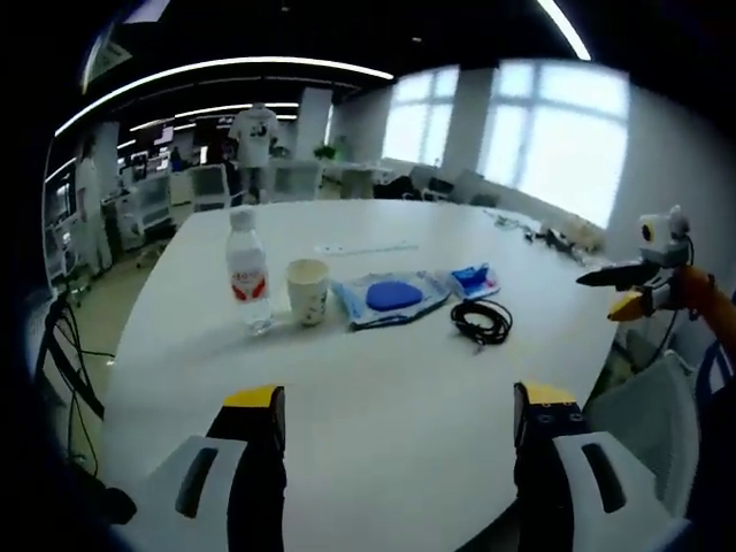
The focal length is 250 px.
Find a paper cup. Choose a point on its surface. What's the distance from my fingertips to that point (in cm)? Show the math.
Where the fingertips would meet: at (388, 378), depth ≈ 12.4 cm
Paper cup: at (308, 291), depth ≈ 30.7 cm
Ahead = object depth − fingertip depth = 30.7 − 12.4 = 18.3 cm
Right of the fingertips ≈ -10.7 cm
Down from the fingertips ≈ -4.1 cm
Total distance = √(ahead² + right² + down²) = √(18.3² + (-10.7)² + (-4.1)²) = 21.6 cm
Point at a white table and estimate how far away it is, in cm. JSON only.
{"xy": [380, 380], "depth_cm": 28.5}
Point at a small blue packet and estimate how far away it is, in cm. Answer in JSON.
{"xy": [475, 280], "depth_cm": 52.6}
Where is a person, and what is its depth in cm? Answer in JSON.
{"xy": [257, 144], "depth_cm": 191.0}
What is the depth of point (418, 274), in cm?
51.1
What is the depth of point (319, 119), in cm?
449.5
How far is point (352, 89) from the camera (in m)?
4.353
